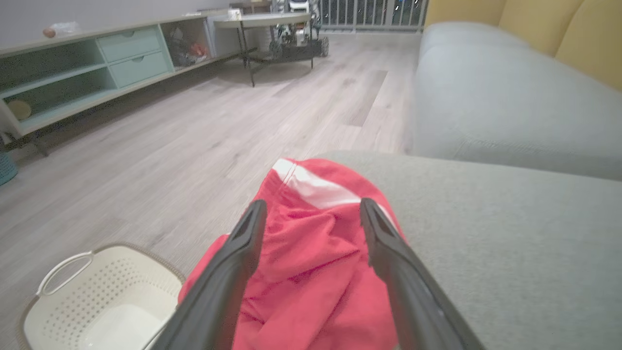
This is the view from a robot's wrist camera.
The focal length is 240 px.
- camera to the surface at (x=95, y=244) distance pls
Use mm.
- Estimated at 734 millimeters.
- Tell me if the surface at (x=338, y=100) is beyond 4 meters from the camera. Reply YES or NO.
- NO
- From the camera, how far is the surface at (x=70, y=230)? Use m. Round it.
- Close to 0.79 meters.
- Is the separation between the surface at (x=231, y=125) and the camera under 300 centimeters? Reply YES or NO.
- YES
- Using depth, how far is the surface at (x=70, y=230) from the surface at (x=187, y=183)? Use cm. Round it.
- I get 41 centimeters.
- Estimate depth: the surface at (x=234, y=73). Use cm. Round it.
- Around 231 centimeters.
